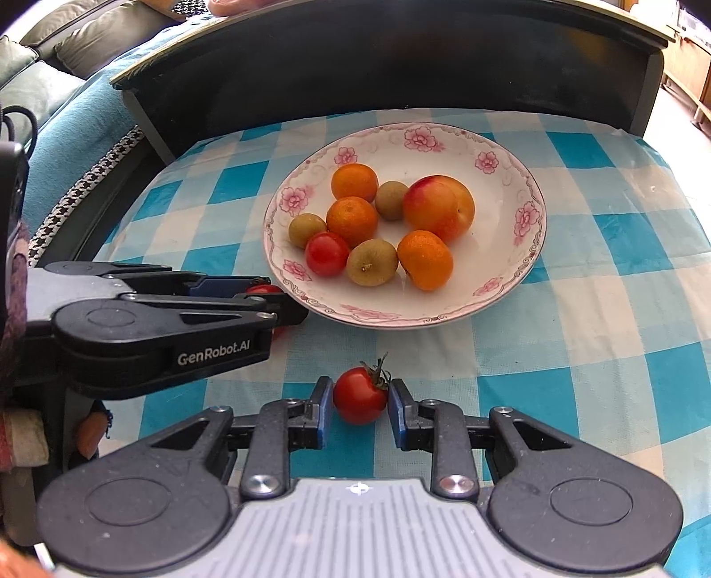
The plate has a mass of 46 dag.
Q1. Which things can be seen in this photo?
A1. There are two black grippers, a flowered plate of mixed fruit, some red tomatoes, a checkered tablecloth and part of a sofa with cushions.

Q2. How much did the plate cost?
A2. Can't tell from the photo.

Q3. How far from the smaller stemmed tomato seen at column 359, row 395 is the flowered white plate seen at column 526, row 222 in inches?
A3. 5.6

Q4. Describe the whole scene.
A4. A gripper in the foreground holds a small red tomato over a table with a blue and white checkered cloth. A second gripper reaches in from the left, beside a floral-patterned plate of round fruits in orange, red and brownish green. Part of a sofa with cushions shows in the top left corner.

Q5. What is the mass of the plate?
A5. The plate has a mass of 46 dag.

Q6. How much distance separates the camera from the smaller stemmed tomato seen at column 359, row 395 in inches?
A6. 5.2

